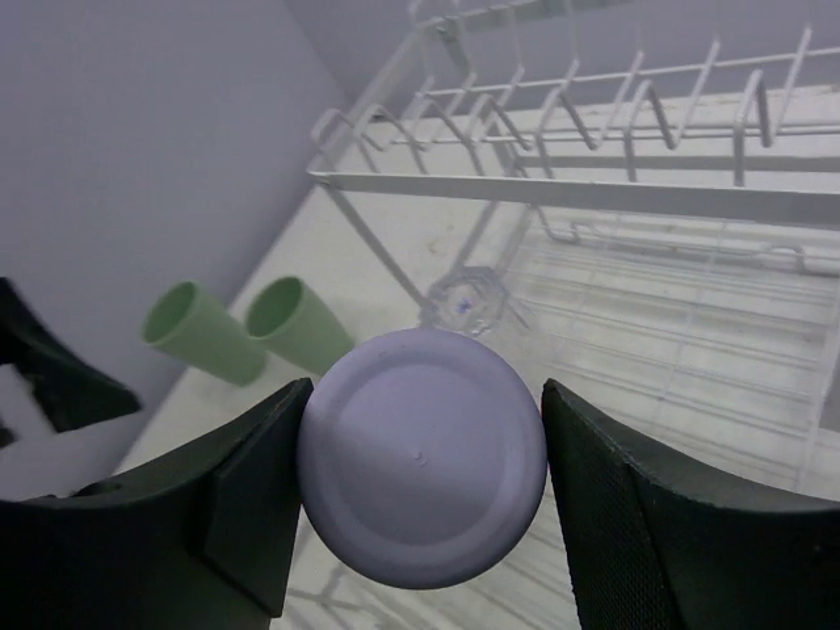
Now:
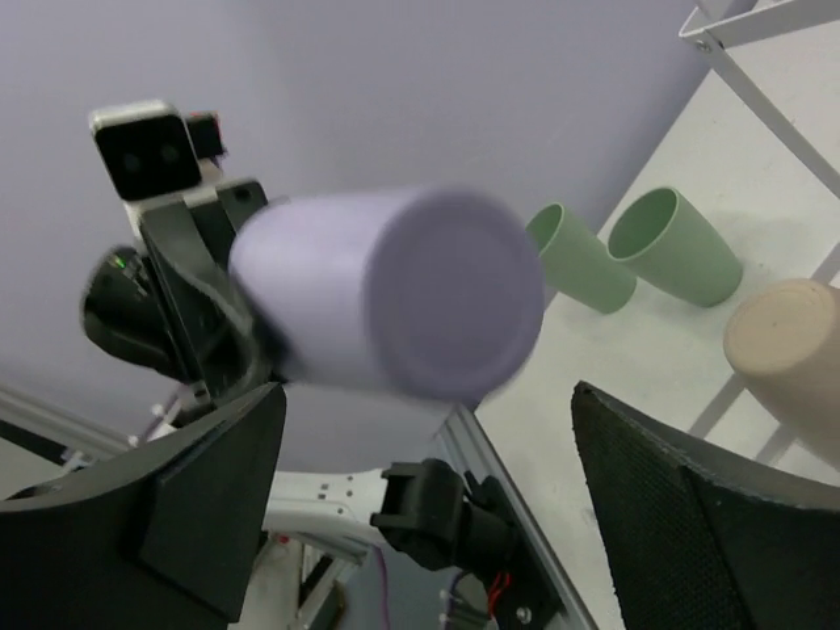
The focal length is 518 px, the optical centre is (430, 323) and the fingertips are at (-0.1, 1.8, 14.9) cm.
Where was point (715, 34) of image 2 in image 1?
[336, 179]
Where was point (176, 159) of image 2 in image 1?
out of view
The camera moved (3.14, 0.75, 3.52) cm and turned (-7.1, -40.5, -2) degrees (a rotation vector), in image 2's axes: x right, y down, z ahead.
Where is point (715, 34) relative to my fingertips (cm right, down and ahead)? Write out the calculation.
In image 1: (336, 179)
Lens distortion: too large to triangulate
Estimated depth ≈ 23.1 cm
Right of the camera ≈ 12.9 cm
Down from the camera ≈ -13.1 cm
Offset = (right, down, depth) - fingertips = (12.9, -13.1, 23.1) - (-0.1, 1.8, 14.9) = (13.0, -14.9, 8.2) cm
Is that point where the fingertips would close? no
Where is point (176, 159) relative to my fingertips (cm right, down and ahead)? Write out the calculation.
In image 1: out of view, so can't triangulate
Estimated depth ≈ 26.3 cm
Right of the camera = (x - centre x) · depth / focal length = (176 - 430) · 26.3 / 518 = -12.9 cm
Down from the camera = (y - centre y) · depth / focal length = (159 - 323) · 26.3 / 518 = -8.3 cm
Offset = (right, down, depth) - fingertips = (-12.9, -8.3, 26.3) - (-0.1, 1.8, 14.9) = (-12.8, -10.1, 11.4) cm
Is that point where the fingertips would close? no
